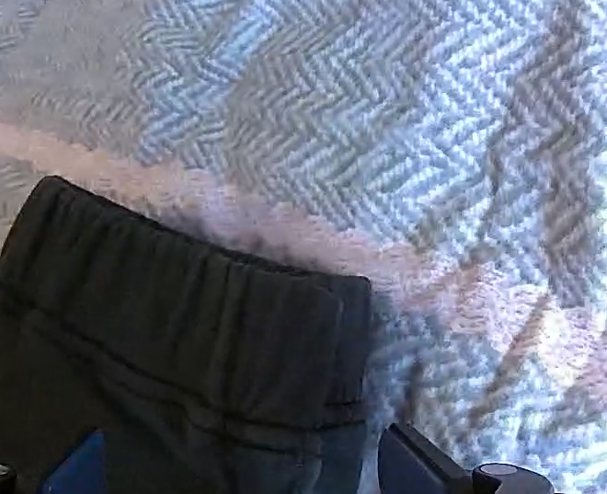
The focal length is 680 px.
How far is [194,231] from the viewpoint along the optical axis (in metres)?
0.292

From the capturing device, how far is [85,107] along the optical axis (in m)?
0.370

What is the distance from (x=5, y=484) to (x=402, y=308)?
5.89 inches

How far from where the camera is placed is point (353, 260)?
0.237 meters

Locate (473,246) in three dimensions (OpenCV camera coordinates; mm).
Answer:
(53, -1, 209)

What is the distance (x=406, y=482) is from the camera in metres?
0.114

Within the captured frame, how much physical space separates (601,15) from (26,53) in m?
0.387

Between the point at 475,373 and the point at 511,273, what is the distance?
31mm

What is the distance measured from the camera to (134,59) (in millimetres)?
354

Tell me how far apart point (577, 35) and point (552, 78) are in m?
0.016

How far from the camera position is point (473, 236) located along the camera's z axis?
0.688 feet

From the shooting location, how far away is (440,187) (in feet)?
0.724

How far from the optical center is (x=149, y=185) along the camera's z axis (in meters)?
0.320

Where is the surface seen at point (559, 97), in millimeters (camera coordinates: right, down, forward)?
(77, -44, 191)

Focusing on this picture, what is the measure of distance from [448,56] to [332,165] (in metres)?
0.060

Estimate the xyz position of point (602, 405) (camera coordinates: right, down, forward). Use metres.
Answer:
(0.083, 0.042, 0.173)

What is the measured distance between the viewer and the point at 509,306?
0.195 m
